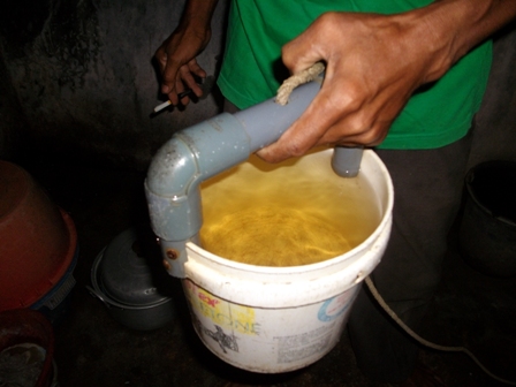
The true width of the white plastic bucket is 22.9 cm.
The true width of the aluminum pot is 18.3 cm.
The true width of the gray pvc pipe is 4.7 cm.
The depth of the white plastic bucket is 47.1 cm.
